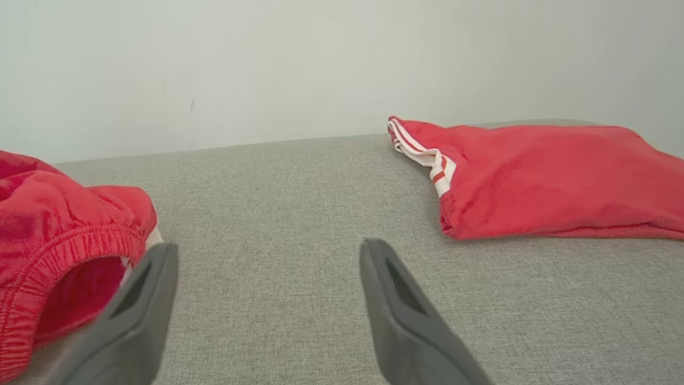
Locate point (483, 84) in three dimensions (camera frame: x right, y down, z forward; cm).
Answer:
(18.8, -14.4, 65.6)

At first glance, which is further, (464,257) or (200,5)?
(200,5)

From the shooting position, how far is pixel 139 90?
61.1 cm

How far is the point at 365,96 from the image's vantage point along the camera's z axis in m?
0.646

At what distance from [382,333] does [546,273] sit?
0.767ft

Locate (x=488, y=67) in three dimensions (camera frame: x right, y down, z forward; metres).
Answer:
(0.190, -0.163, 0.646)

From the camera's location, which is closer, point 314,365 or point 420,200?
point 314,365

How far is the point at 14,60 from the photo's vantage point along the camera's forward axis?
57.4 centimetres

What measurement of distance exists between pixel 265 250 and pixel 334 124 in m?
0.378

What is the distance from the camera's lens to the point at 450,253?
1.004ft

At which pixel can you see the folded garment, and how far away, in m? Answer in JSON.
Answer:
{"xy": [573, 179], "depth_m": 0.337}

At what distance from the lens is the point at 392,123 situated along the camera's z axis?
449 millimetres

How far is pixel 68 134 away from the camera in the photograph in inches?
24.73

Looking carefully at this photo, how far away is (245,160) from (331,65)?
23.5 cm

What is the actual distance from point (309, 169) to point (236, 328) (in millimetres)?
198

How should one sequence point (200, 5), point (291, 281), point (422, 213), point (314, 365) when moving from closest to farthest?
point (314, 365) < point (291, 281) < point (422, 213) < point (200, 5)

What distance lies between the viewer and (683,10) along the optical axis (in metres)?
0.635

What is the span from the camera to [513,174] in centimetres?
33.6
